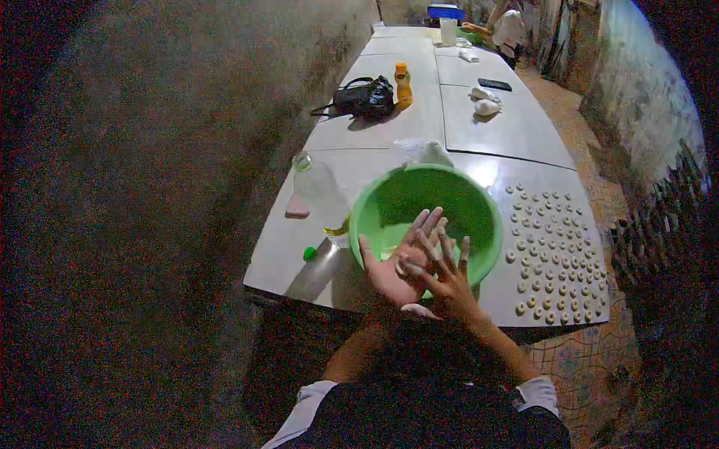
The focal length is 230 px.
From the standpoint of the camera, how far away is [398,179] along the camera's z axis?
49.7 centimetres

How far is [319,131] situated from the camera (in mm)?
827

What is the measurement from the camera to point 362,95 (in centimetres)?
82.1

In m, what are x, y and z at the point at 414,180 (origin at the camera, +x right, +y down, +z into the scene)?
(0.110, -0.110, 0.483)

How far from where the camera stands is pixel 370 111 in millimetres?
779

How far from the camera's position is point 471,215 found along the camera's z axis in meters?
0.419

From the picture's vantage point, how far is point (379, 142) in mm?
697

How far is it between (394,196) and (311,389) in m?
0.411

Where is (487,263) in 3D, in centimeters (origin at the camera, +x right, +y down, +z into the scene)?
(22.2, 5.8, 37.1)

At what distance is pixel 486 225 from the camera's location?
395 millimetres

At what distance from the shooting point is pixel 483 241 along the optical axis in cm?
38.9

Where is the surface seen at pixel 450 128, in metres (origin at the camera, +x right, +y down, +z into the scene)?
(0.295, -0.354, 0.690)

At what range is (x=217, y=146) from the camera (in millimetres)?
600
